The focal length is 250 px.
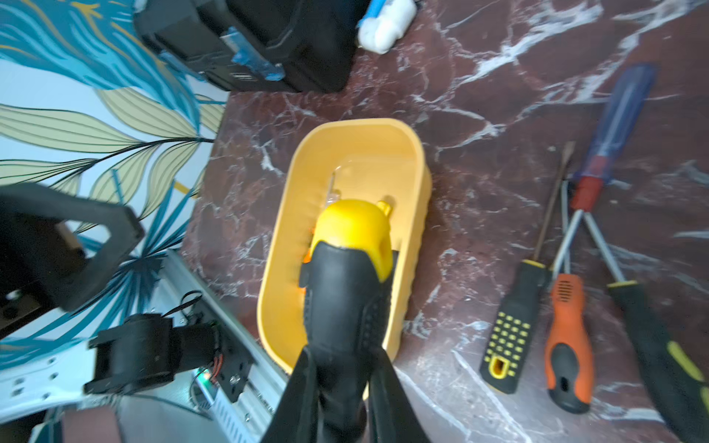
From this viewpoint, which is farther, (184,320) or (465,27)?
(184,320)

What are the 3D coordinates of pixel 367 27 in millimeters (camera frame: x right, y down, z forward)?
(24, -221, 310)

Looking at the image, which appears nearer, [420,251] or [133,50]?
[420,251]

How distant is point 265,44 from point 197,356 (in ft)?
1.355

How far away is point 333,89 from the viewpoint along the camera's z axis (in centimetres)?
35.8

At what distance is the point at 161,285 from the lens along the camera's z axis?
59.1cm

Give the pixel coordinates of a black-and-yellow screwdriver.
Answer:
(347, 280)

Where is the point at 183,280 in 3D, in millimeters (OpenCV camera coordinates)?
(-354, 124, 534)

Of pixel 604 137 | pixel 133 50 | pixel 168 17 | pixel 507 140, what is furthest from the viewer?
pixel 133 50

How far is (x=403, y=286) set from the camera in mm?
210

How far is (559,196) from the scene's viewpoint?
0.665ft

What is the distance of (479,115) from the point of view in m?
0.249

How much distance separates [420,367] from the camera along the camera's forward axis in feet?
0.787

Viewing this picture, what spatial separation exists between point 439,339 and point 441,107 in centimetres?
22.3

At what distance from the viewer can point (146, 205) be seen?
56.1 centimetres

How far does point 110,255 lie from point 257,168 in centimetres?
35.7

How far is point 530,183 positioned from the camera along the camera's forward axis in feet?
0.705

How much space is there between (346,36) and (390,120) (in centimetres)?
18.4
